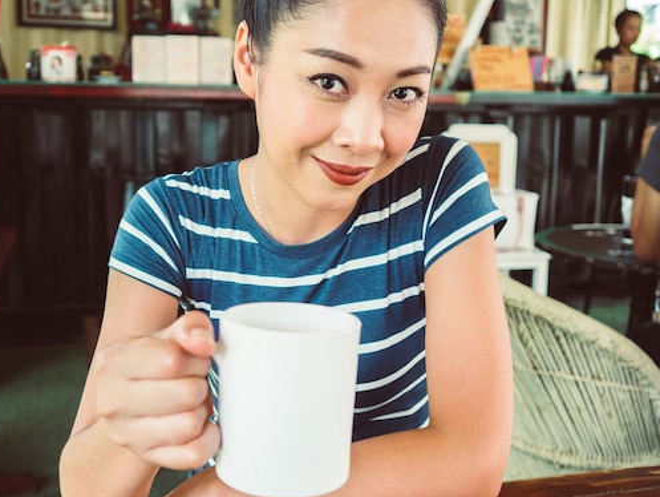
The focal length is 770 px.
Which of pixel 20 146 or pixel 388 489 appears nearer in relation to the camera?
pixel 388 489

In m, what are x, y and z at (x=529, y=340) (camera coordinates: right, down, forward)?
(0.40, 0.19, 1.58)

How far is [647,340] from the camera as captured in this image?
7.43ft

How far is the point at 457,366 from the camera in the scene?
916 millimetres

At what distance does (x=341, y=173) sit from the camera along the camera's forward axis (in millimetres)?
880

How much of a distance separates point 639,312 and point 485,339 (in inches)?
87.1

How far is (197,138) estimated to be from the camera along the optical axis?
3.92m

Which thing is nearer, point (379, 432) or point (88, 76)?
point (379, 432)

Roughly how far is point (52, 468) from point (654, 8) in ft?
23.5

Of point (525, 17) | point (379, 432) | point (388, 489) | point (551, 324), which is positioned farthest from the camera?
point (525, 17)

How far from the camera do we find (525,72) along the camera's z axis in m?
4.20

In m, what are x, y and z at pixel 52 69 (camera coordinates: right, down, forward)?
(-1.34, -0.86, 3.67)

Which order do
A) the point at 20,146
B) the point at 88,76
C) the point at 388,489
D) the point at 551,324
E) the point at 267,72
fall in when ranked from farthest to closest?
the point at 88,76 → the point at 20,146 → the point at 551,324 → the point at 267,72 → the point at 388,489

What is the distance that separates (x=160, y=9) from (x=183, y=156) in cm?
284

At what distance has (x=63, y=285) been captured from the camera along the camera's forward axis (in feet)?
12.6

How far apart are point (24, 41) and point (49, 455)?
4386 millimetres

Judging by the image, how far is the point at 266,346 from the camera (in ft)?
1.64

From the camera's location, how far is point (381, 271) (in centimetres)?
106

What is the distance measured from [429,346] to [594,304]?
4.06 metres

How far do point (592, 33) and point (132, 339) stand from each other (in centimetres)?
794

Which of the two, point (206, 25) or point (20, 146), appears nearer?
point (20, 146)

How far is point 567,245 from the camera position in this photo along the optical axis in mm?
2754

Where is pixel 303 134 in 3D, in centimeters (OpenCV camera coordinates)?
(-3, -13, 87)
